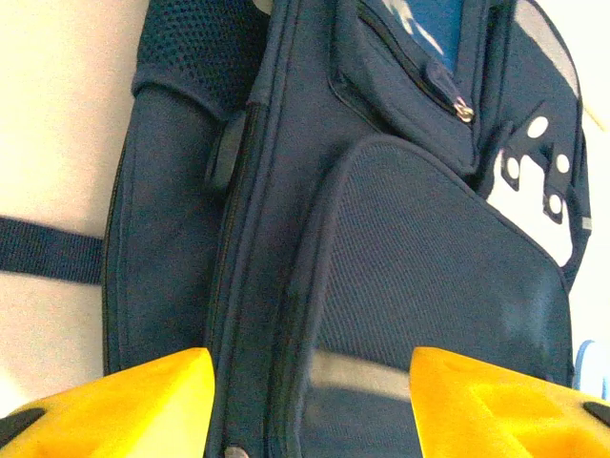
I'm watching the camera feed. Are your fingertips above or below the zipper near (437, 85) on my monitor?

below

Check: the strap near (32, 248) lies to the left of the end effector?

yes

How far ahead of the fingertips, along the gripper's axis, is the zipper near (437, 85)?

about 15.1 cm

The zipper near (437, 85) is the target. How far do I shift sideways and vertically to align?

6.9 cm right / 5.0 cm up

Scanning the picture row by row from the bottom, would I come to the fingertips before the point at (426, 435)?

no

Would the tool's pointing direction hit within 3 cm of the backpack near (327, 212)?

yes

